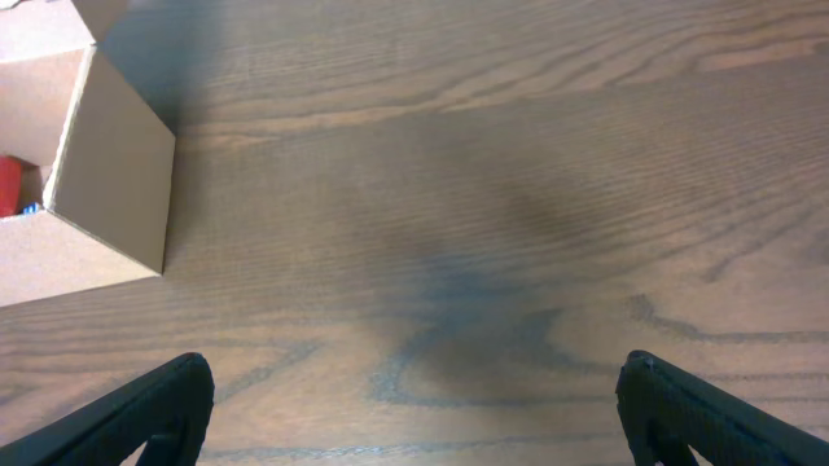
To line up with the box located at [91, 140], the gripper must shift left.
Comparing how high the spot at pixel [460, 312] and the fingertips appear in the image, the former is higher.
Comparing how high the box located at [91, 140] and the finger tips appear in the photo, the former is higher.
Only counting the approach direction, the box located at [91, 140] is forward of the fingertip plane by 18.6 cm.
